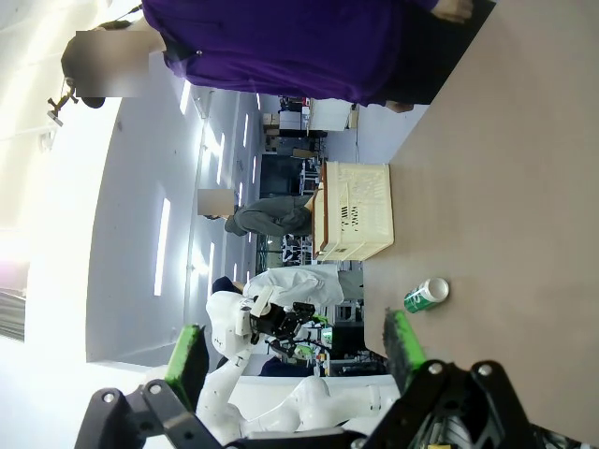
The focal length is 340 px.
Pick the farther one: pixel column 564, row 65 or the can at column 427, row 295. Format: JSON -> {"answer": "can at column 427, row 295"}
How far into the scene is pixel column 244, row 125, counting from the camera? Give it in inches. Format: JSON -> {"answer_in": 196.5}
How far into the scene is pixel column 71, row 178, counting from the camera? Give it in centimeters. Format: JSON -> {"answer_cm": 205.2}
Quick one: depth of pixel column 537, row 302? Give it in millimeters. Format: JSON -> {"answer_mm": 352}
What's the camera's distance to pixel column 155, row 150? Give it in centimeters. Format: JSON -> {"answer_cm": 295.8}
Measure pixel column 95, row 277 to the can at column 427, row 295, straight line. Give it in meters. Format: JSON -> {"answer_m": 2.227}
